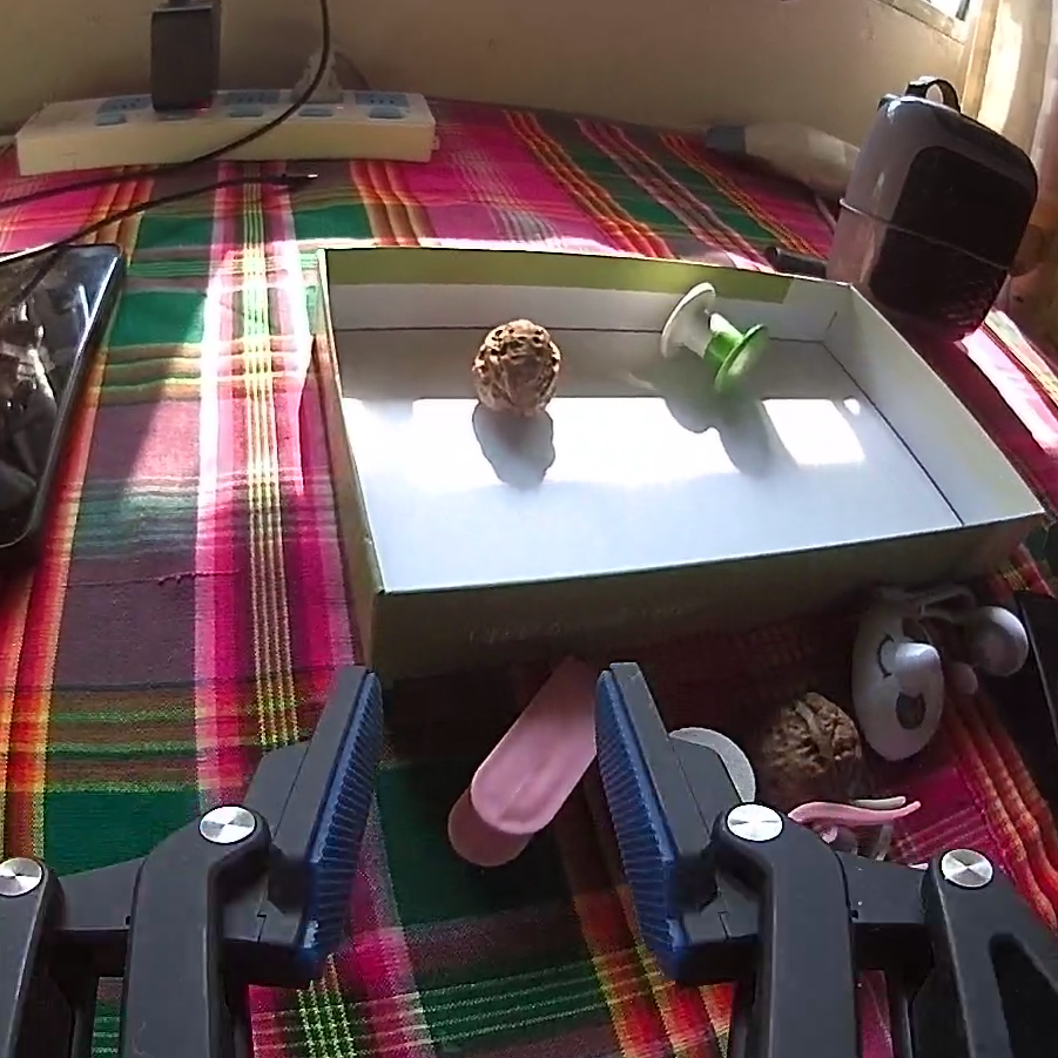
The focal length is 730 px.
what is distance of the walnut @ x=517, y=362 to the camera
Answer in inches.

8.8 in

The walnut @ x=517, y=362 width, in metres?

0.027 m

